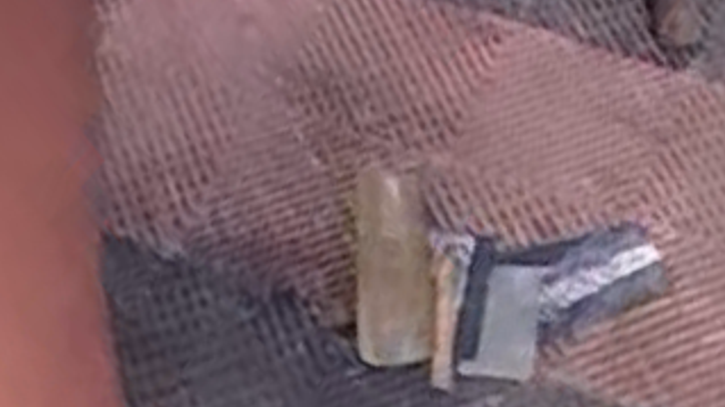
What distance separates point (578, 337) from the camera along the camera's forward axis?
4.566ft

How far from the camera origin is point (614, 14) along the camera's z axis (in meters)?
1.543

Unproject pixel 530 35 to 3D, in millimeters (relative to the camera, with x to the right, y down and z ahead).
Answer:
(173, -173, 1569)

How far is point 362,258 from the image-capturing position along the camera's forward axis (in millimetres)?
1431

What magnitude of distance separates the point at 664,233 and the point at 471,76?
25.7cm

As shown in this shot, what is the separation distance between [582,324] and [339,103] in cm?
33.3

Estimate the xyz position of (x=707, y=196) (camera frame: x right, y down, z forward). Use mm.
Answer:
(332, -7, 1448)

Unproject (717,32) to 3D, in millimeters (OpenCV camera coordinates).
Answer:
(351, -170, 1498)

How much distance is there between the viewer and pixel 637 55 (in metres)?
1.530

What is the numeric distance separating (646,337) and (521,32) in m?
0.366

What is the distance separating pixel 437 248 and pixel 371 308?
0.084m

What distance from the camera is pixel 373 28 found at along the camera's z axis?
156.0 centimetres

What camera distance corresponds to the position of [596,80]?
1.533 meters

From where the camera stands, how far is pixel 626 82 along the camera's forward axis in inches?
60.15

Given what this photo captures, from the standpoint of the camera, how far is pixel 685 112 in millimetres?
1490

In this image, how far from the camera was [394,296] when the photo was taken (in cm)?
141.2

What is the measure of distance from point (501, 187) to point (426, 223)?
94 mm
